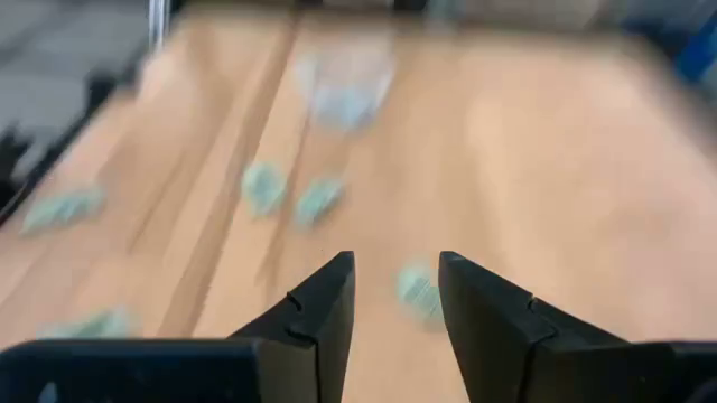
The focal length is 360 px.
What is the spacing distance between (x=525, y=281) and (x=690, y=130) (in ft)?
1.117

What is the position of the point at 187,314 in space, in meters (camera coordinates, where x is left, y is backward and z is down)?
(0.124, -0.258, 0.080)

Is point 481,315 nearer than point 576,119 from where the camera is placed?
Yes

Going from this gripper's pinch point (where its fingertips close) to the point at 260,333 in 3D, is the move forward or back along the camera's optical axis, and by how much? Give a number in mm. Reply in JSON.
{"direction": "back", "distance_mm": 50}

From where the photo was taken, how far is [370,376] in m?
0.239

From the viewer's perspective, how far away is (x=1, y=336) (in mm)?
241

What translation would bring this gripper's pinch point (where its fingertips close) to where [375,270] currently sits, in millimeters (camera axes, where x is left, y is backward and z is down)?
(-2, -180, 35)

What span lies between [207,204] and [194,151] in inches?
2.90

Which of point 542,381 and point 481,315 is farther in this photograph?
point 481,315

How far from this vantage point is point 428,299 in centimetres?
27.6

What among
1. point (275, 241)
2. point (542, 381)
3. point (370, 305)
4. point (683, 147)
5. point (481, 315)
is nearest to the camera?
point (542, 381)

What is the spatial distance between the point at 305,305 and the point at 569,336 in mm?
46

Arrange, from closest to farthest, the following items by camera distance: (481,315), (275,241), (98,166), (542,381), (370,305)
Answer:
1. (542,381)
2. (481,315)
3. (370,305)
4. (275,241)
5. (98,166)

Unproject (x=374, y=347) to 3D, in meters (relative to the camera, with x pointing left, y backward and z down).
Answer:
(-0.010, -0.251, 0.100)

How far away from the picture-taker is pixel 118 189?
1.068 ft

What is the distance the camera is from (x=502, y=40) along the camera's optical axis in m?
0.552

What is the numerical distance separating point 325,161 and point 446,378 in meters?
0.222

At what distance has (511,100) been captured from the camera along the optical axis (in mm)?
454

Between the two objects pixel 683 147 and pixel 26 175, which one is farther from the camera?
pixel 683 147

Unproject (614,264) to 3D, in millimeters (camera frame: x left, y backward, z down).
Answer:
(-218, -307, 53)

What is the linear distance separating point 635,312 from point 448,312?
271 mm

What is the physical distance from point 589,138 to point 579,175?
0.232 ft

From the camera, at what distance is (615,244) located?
32.1cm

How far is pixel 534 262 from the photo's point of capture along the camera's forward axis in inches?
11.95

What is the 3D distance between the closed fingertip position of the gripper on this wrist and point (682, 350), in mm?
78

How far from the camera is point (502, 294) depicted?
0.245ft

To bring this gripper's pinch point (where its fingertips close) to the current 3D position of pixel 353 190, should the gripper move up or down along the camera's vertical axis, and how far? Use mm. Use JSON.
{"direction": "up", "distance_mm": 30}
